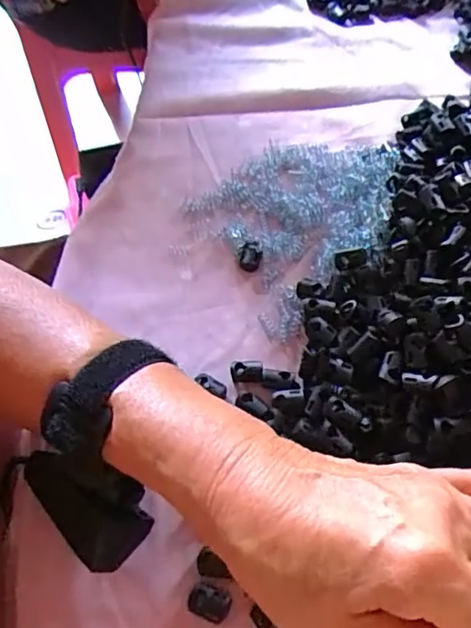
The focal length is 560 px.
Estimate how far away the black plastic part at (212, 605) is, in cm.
27.9
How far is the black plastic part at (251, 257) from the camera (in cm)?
38.3
